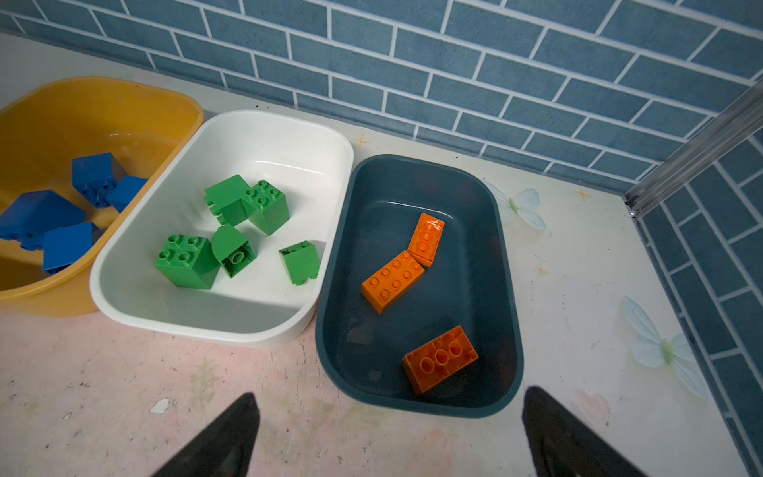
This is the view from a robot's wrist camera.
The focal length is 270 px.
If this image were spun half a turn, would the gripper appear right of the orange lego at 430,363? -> yes
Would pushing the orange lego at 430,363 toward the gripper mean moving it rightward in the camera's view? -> no
